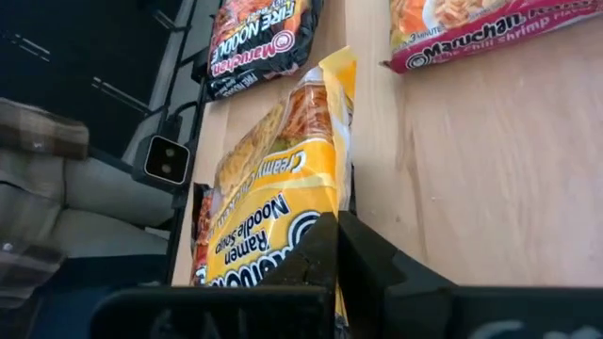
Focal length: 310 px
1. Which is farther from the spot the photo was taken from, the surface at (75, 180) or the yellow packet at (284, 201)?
the surface at (75, 180)
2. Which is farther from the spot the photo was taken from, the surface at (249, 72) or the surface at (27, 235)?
the surface at (27, 235)
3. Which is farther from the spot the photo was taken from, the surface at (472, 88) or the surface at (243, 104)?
the surface at (243, 104)
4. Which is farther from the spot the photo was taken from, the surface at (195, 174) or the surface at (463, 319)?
the surface at (195, 174)
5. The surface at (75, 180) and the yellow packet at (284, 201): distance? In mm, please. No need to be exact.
711 mm
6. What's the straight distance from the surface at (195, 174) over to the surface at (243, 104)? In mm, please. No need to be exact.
89 mm
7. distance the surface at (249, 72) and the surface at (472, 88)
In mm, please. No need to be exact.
194 mm
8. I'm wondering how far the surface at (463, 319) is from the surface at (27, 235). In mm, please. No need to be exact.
738 mm
